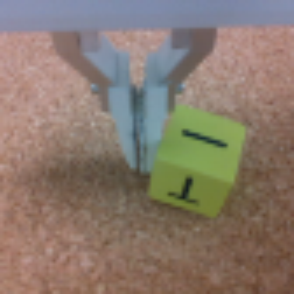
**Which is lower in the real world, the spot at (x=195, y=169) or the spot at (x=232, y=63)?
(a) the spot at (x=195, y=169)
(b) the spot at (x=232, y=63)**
(b)

